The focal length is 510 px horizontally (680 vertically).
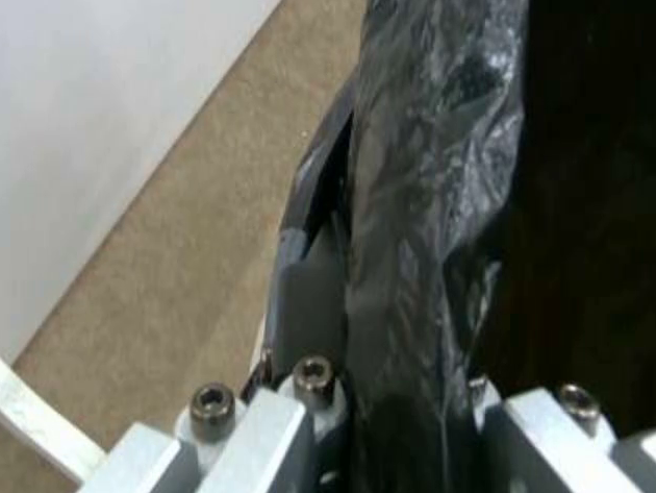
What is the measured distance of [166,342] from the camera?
1.702ft

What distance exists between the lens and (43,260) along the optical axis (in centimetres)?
46.0

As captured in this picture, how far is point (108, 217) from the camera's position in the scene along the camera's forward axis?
1.764ft

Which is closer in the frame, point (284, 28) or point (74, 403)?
point (74, 403)

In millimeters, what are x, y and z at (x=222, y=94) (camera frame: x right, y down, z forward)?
(-139, -149, 666)

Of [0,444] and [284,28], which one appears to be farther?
[284,28]

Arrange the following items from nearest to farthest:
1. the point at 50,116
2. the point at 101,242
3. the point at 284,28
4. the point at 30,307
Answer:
the point at 50,116 < the point at 30,307 < the point at 101,242 < the point at 284,28

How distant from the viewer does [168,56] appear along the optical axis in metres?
0.53

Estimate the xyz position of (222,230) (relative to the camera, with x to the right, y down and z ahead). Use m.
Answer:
(-0.122, -0.013, 0.583)

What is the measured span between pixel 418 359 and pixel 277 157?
56.4 centimetres

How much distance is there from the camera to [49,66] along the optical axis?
0.38m

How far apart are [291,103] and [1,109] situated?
380 mm

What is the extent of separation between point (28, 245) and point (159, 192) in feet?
0.57

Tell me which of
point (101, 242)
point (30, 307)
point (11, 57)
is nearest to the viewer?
point (11, 57)

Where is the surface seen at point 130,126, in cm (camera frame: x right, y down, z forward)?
(-20.2, -9.2, 51.4)

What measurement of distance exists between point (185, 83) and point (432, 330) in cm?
55.3

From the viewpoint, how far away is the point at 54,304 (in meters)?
0.51

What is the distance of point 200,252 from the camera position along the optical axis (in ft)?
1.86

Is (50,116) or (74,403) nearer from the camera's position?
(50,116)

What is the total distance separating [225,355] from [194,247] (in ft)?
0.34

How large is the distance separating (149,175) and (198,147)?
68 mm

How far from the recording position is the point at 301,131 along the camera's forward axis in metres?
0.66

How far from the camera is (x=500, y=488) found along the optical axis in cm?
9.0
